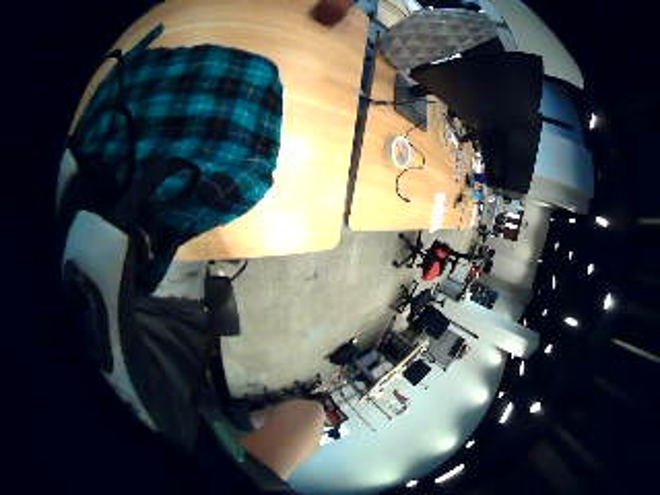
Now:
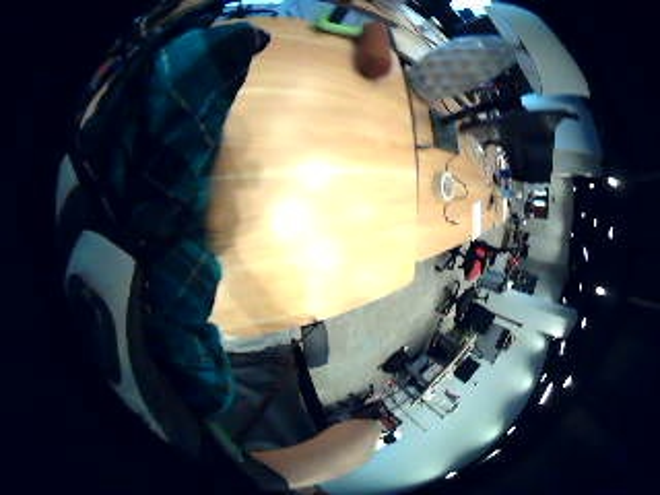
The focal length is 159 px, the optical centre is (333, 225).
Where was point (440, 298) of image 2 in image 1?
[395, 295]
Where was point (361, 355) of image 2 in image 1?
[307, 341]
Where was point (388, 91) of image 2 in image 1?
[342, 37]
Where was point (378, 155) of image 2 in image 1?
[307, 83]
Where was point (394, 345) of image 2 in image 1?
[343, 336]
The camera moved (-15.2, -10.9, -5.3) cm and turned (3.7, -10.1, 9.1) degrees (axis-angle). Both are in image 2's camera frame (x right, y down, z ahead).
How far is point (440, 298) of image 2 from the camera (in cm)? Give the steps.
Same point in image 1: (395, 295)
Lens distortion: too large to triangulate
Depth by eye ≈ 218.8 cm
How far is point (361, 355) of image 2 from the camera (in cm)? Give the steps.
Same point in image 1: (307, 341)
Lens distortion: too large to triangulate
Depth by eye ≈ 154.9 cm
